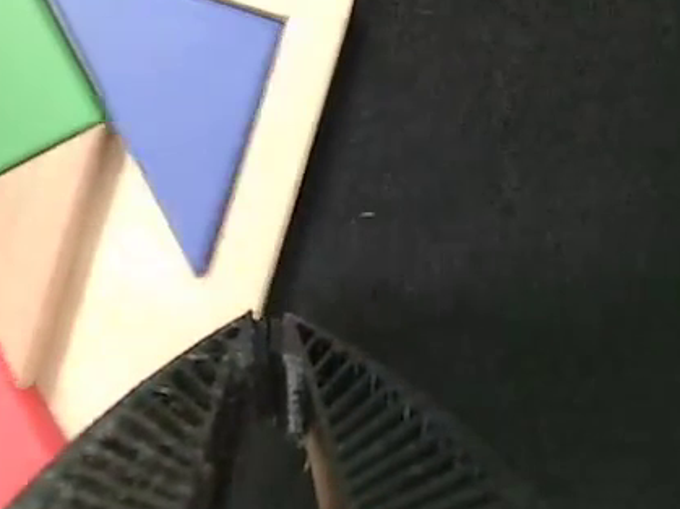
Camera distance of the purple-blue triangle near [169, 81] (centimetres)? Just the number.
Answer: 13.4
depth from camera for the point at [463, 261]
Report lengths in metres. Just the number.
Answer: 0.144
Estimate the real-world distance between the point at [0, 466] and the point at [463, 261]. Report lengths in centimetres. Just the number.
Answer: 9.3
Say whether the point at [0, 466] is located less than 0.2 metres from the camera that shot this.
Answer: yep
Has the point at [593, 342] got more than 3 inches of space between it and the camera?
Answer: yep
